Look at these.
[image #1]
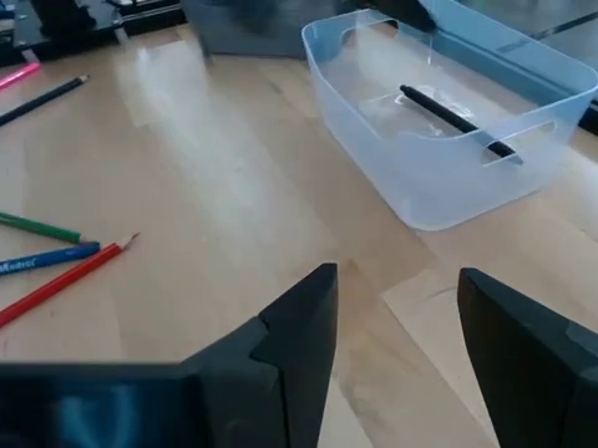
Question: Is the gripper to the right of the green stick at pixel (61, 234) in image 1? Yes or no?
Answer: yes

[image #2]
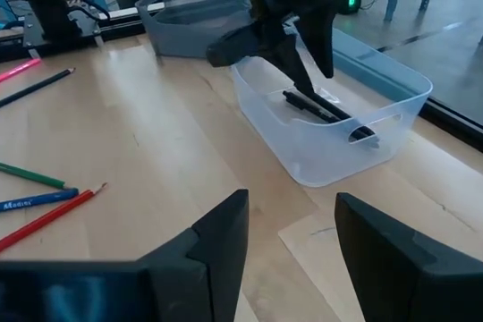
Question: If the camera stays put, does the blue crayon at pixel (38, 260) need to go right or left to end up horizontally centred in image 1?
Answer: right

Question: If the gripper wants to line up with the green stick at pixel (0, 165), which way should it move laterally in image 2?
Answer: left

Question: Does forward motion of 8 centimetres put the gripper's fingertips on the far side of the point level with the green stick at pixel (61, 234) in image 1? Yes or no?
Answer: no

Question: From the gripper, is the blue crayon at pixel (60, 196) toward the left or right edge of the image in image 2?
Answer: left

